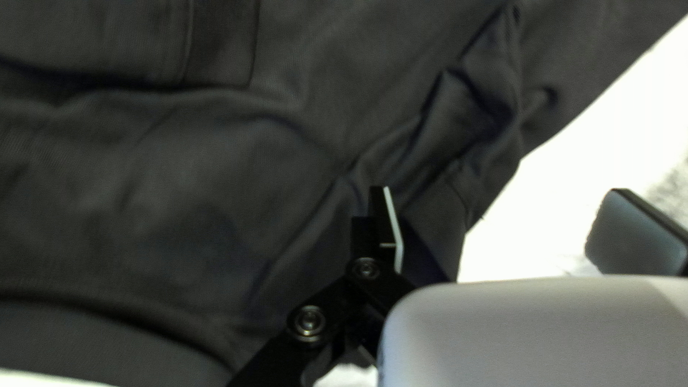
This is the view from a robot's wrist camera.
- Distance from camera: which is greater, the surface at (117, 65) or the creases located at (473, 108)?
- The creases located at (473, 108)
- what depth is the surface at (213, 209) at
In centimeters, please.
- 17 cm
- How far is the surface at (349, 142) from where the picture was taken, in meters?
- 0.18 m
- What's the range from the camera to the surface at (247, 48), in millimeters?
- 147 mm
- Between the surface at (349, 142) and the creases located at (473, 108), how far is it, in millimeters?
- 66 mm
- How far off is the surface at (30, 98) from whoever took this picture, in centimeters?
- 12 cm
